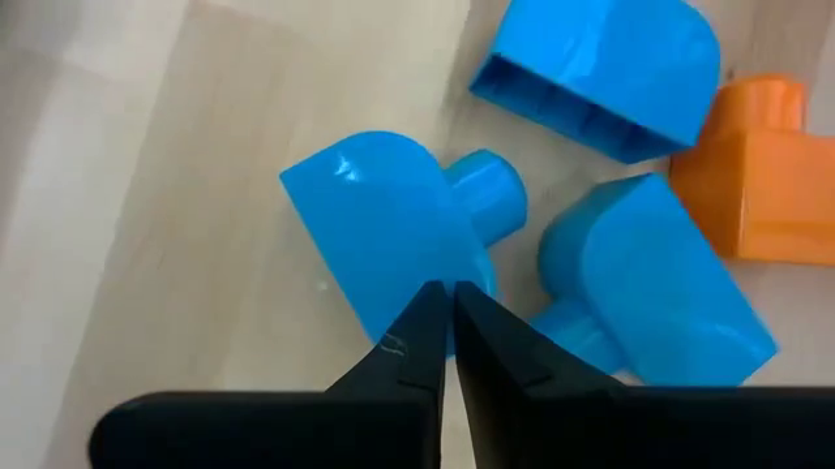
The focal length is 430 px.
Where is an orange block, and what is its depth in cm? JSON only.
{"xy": [752, 181], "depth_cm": 12.1}
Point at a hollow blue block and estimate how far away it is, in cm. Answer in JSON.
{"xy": [602, 65], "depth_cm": 11.6}
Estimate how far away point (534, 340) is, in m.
0.073
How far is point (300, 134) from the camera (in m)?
0.140
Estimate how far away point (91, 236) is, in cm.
13.4
